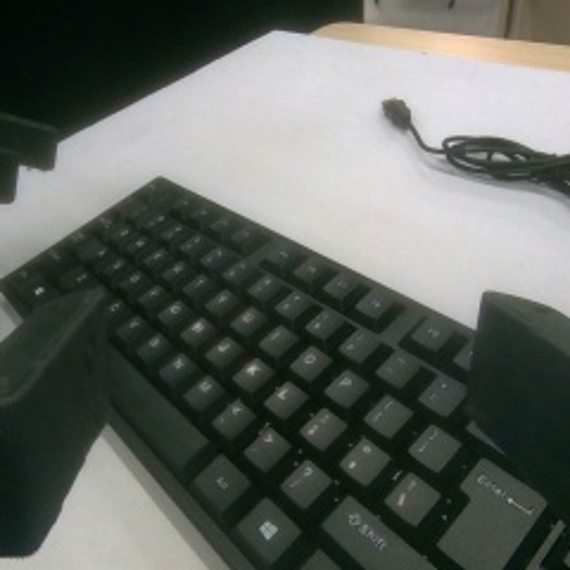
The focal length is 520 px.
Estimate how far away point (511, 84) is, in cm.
38.6
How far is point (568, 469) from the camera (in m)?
0.075
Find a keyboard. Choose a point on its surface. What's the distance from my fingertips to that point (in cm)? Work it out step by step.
Where the fingertips would meet: pixel (282, 315), depth ≈ 11.2 cm
Keyboard: pixel (288, 374), depth ≈ 21.1 cm
Forward = object depth − fingertip depth = 21.1 − 11.2 = 9.9 cm
Right of the fingertips ≈ 1.0 cm
Down from the fingertips ≈ 3.0 cm
Total distance = √(forward² + right² + down²) = √(9.9² + 1.0² + 3.0²) = 10.4 cm
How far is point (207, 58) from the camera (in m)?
0.595
